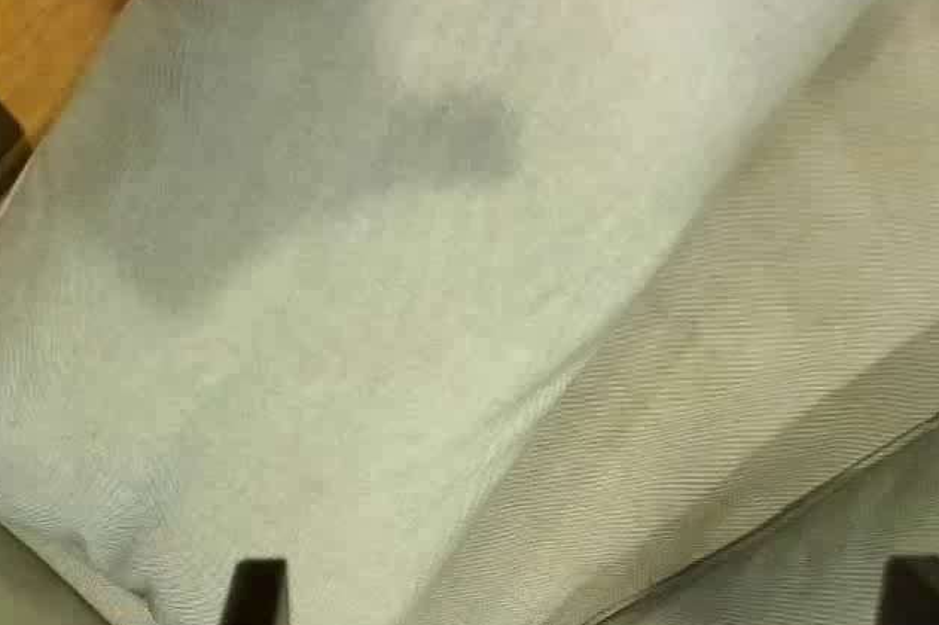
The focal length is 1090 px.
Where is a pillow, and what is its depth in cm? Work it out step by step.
Location: (393, 146)
Endpoints: (131, 4), (591, 345)
Apparent span = sqrt((591 - 131)^2 + (345 - 4)^2) = 573 px
Actual span ≈ 29.1 cm
Distance from the camera = focal length * actual span / apparent span = 1090 * 29.1 / 573 = 55.4 cm
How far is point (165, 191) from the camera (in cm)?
53.8
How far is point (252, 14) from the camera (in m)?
0.506
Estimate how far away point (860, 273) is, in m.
0.798
